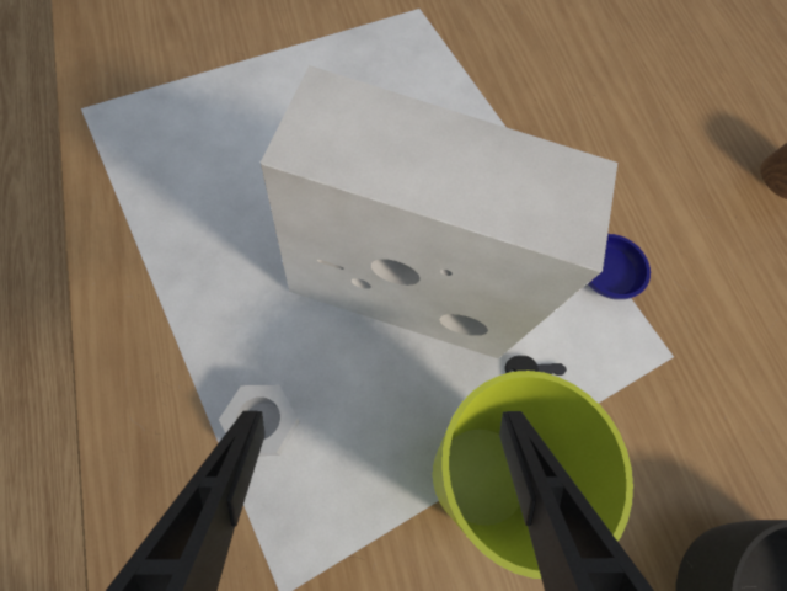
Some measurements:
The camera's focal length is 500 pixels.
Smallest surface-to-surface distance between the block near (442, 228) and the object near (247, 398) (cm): 6.5
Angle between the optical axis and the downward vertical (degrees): 23
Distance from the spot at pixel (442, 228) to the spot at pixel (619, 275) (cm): 21.5
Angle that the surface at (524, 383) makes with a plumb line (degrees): 9
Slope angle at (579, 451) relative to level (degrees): 82
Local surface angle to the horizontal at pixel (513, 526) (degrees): 82
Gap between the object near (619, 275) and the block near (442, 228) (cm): 4.8
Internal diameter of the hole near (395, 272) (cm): 2.7
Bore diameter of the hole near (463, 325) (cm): 3.0
